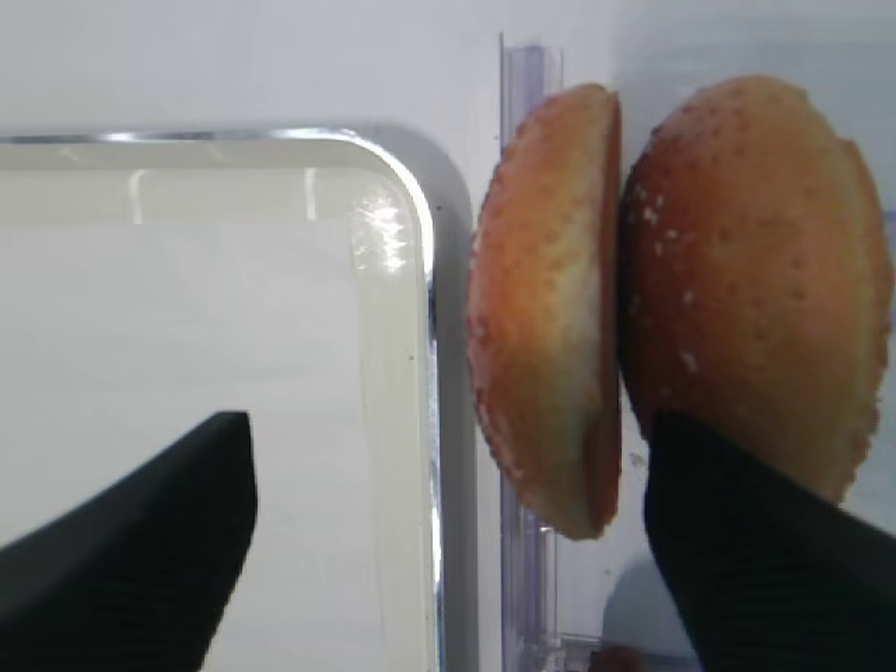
L/R offset to the tray located at <422, 364>: 0.9 cm to the left.
the tray located at <422, 364> distance along gripper axis: 9.5 cm.
